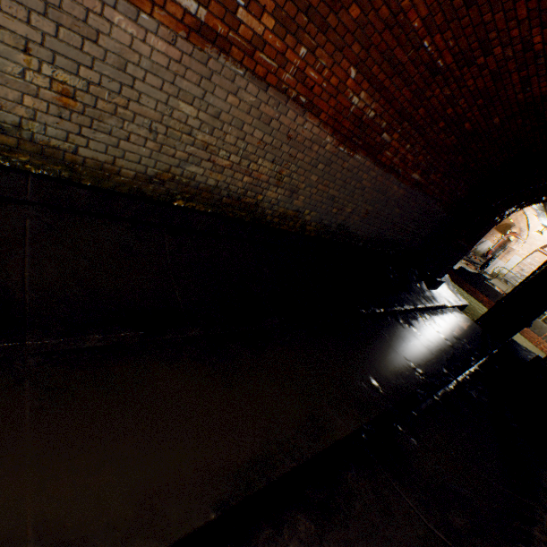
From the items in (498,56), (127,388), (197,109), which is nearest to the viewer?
(127,388)

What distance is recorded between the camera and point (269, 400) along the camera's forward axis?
282 cm

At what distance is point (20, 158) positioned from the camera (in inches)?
98.5

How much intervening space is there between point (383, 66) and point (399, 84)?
0.46 m

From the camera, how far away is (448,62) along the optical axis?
151 inches

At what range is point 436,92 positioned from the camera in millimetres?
4265

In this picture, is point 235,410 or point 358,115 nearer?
point 235,410

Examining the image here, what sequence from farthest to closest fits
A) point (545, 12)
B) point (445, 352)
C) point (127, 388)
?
1. point (445, 352)
2. point (545, 12)
3. point (127, 388)

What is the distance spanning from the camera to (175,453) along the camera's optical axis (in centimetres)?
204

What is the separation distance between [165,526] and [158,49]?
3548 millimetres

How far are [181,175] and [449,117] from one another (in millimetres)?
4536

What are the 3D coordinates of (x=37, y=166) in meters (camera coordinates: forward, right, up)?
(2.60, -2.13, 0.96)

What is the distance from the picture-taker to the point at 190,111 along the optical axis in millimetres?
2937

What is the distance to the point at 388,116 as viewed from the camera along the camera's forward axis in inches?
169

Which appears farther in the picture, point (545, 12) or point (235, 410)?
point (545, 12)

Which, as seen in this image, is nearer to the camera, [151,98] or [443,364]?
[151,98]

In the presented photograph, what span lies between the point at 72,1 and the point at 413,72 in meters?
3.80

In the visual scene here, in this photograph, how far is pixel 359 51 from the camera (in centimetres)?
333

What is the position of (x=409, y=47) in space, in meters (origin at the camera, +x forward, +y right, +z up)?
(3.51, 1.65, 2.73)

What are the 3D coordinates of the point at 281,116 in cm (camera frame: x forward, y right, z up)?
(348, 10, 188)

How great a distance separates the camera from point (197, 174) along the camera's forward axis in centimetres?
343

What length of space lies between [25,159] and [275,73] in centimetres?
254

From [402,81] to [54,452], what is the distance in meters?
5.26
